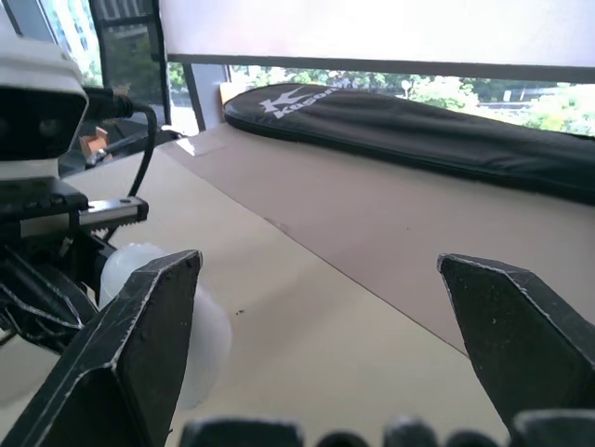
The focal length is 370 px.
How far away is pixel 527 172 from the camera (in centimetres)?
36.6

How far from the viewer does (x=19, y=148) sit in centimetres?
14.6

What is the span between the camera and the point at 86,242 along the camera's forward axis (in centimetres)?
17.2

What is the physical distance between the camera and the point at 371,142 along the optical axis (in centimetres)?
47.1

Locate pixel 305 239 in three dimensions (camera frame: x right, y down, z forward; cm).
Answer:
(0.6, 1.3, 35.9)

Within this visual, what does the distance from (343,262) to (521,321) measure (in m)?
0.257

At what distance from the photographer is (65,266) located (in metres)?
0.165

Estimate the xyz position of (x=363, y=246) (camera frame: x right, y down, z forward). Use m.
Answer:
(0.059, 0.019, 0.343)

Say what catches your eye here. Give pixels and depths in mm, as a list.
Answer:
- case [200, 335]: 108 mm

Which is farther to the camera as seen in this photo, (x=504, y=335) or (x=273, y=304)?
(x=273, y=304)

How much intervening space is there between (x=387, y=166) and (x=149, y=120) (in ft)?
1.040

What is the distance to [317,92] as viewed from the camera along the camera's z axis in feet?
2.157

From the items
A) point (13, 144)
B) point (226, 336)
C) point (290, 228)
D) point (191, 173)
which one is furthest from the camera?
point (191, 173)

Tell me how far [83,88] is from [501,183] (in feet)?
1.293

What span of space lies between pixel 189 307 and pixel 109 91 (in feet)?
0.444

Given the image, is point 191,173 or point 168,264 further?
point 191,173

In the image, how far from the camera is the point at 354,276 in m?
0.310

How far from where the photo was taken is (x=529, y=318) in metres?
0.068
